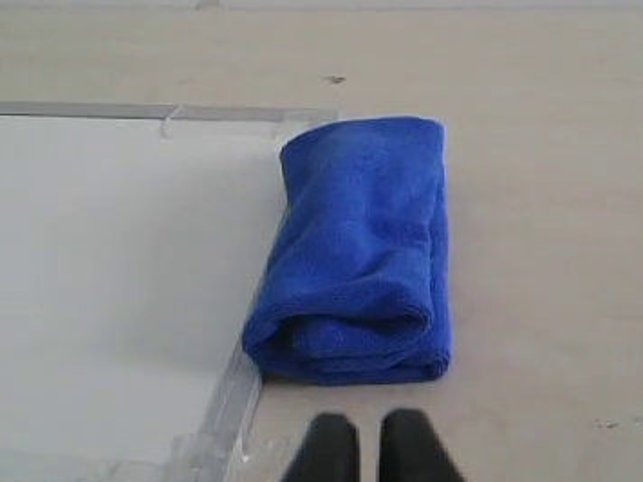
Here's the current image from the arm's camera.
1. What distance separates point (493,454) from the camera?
33.0 centimeters.
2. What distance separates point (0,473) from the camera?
34.4 centimeters.
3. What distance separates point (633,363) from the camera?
35.9 centimeters.
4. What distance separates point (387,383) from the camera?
36.3 centimeters.
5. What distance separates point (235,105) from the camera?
56.2 centimeters.
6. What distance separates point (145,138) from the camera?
53.6 centimeters.
